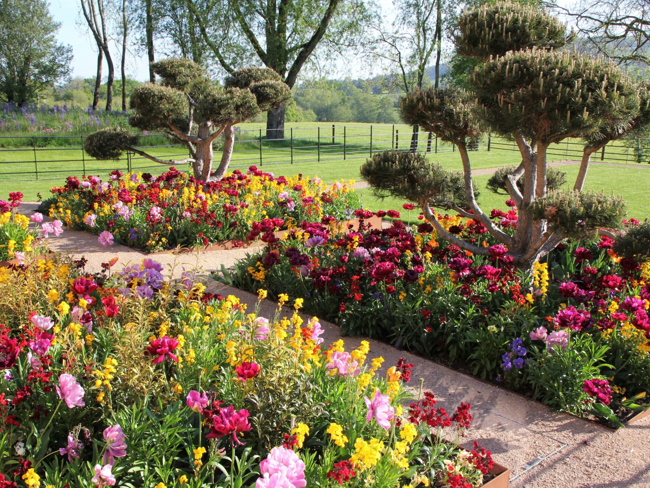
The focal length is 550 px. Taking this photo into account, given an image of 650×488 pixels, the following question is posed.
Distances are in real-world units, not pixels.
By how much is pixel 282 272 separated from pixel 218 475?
311 centimetres

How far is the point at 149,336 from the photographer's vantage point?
3149 millimetres

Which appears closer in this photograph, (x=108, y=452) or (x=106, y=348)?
(x=108, y=452)

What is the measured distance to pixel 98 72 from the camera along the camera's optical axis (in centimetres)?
3063

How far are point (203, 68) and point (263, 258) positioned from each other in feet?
22.9

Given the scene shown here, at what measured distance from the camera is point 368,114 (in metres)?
66.0

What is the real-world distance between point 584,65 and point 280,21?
830 inches

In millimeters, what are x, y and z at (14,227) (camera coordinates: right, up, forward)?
(-3535, 184, 6230)

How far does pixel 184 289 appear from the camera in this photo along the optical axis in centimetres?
405

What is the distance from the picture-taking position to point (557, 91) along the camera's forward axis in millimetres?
4251

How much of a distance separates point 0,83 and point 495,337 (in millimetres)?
36285

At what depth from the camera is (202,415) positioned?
8.03ft

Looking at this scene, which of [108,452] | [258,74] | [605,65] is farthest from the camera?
[258,74]

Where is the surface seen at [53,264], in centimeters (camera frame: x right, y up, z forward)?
(-212, -16, 428)

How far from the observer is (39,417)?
2.35 meters

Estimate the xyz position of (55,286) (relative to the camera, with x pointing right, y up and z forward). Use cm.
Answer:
(-186, -30, 378)

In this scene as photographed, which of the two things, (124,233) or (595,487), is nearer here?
(595,487)

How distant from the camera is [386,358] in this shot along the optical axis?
4.07m

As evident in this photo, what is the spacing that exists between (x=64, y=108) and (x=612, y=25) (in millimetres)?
24726

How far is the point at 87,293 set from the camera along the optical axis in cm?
305

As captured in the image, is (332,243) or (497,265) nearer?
(497,265)

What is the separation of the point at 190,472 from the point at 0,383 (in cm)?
102

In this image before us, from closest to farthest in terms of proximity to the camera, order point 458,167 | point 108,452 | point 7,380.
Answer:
point 108,452 < point 7,380 < point 458,167
